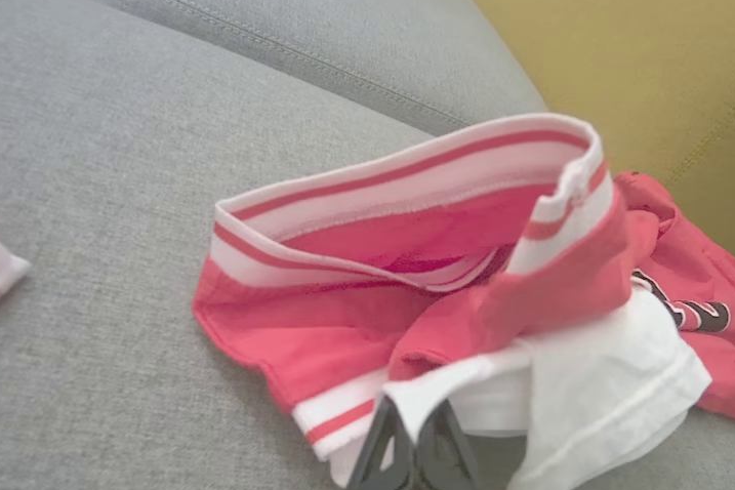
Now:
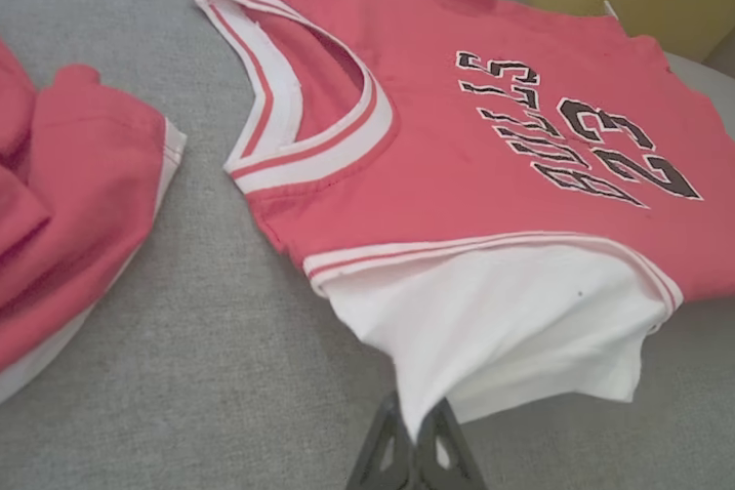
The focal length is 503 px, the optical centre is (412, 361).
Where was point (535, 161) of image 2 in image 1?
hidden
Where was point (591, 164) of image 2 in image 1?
hidden
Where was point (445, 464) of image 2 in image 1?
on the gripper
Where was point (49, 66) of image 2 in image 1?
out of view
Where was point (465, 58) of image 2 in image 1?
hidden
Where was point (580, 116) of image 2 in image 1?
hidden
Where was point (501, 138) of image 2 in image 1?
hidden
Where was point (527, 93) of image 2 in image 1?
hidden
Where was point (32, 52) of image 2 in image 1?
out of view
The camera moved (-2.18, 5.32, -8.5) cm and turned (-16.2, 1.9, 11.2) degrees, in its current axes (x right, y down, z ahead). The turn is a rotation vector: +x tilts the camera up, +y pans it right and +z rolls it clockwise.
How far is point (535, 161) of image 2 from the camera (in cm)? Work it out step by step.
Same point in image 1: hidden, so can't triangulate
Depth by eye ≈ 27.3 cm
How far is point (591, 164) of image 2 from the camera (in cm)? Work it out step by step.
Same point in image 1: hidden, so can't triangulate
Depth by eye ≈ 29.8 cm
